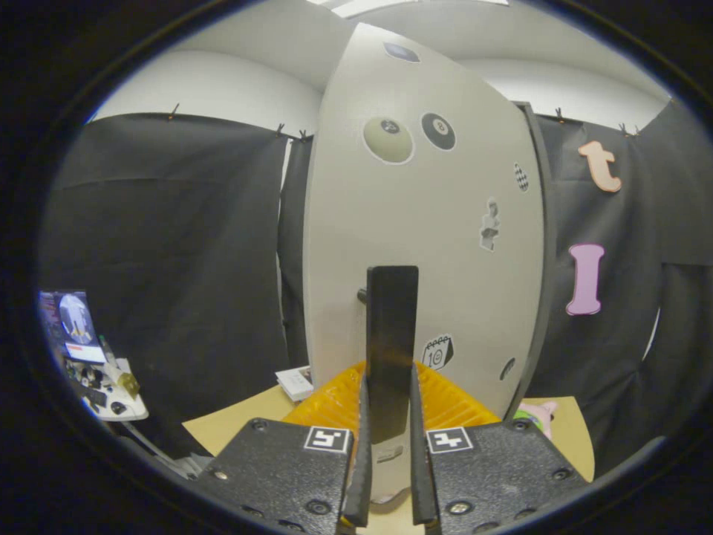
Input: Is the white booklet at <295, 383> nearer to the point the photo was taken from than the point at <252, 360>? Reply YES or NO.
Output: YES
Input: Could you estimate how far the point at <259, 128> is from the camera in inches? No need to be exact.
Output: 39
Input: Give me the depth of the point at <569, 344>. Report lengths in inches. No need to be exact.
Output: 22
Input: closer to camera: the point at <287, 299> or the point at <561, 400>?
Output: point at <561, 400>
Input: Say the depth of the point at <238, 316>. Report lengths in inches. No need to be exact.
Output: 41
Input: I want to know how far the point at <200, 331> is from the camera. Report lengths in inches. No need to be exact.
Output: 35
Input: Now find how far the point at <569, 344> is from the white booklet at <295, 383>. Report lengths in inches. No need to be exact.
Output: 39
